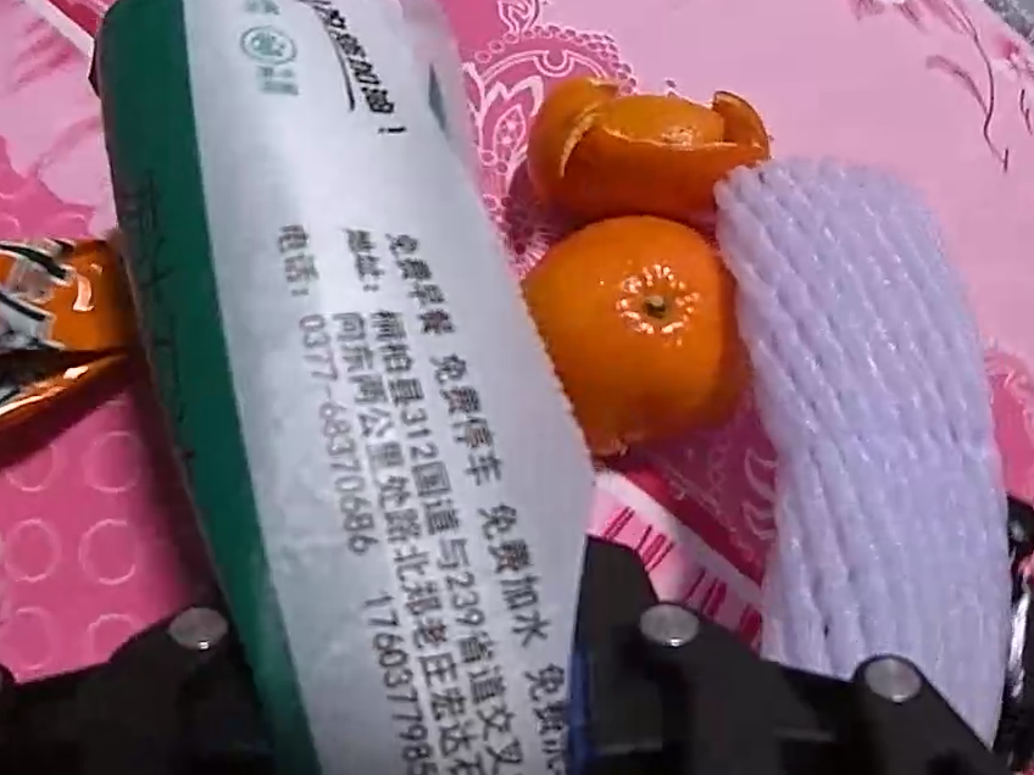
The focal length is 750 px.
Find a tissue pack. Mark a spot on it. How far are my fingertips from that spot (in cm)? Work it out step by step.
Where the fingertips would meet: at (433, 509), depth ≈ 12.9 cm
Tissue pack: at (356, 400), depth ≈ 8.0 cm
Forward = object depth − fingertip depth = 8.0 − 12.9 = -4.9 cm
Right of the fingertips ≈ -0.9 cm
Down from the fingertips ≈ -2.6 cm
Distance = √(forward² + right² + down²) = √((-4.9)² + (-0.9)² + (-2.6)²) = 5.6 cm
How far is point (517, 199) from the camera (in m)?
0.214
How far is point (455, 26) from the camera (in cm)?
24.3
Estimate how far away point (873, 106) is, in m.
0.258
